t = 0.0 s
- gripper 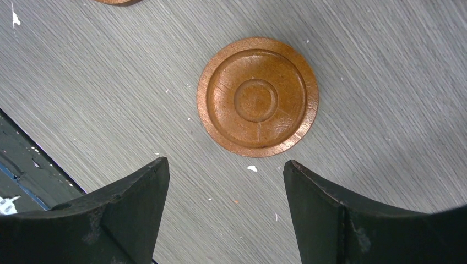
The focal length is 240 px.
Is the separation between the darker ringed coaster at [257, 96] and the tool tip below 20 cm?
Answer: Yes.
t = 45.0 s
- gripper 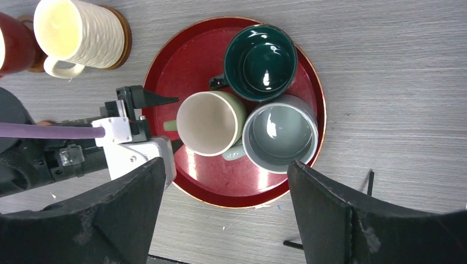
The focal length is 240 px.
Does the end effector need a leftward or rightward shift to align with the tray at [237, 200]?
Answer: It's right for the tray at [237, 200].
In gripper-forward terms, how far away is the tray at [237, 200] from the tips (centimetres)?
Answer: Estimated 9.4 cm.
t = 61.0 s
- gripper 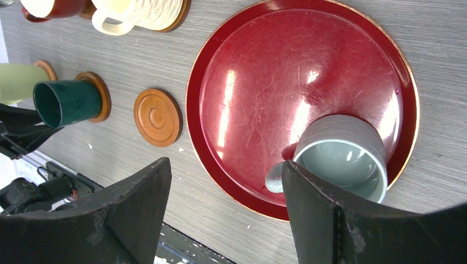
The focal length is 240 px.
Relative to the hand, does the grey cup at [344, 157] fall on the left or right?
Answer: Looks like right.
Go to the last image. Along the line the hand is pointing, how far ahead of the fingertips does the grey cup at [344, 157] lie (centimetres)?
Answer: 9.1 cm from the fingertips.
